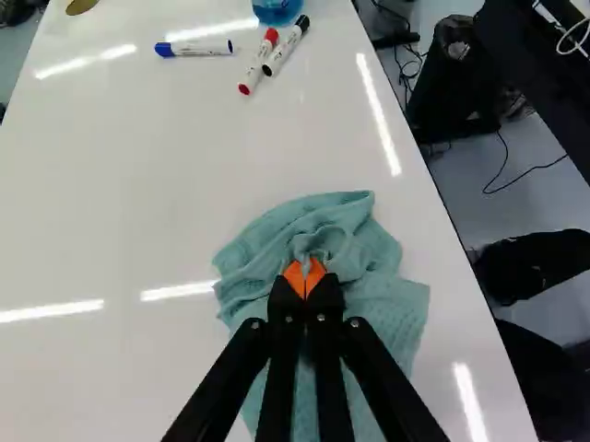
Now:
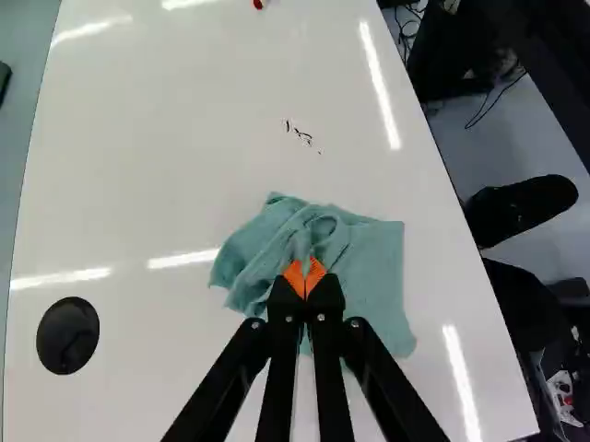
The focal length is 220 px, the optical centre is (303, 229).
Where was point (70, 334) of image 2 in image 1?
out of view
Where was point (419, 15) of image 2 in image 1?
[421, 58]
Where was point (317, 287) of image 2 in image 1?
on the gripper
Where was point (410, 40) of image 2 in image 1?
[411, 81]
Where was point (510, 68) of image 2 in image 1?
[517, 108]
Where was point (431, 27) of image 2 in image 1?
[435, 72]
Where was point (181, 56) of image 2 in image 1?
[144, 157]
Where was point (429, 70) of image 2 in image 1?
[432, 113]
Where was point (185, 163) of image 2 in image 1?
[136, 321]
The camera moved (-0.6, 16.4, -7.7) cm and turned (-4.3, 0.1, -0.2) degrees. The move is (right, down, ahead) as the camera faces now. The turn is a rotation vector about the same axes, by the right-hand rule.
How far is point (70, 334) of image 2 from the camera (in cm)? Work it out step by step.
In image 1: out of view, so can't triangulate
Estimated depth ≈ 24.0 cm
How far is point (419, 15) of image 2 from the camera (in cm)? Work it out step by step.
In image 1: (421, 58)
Lens distortion: too large to triangulate
Estimated depth ≈ 135.2 cm
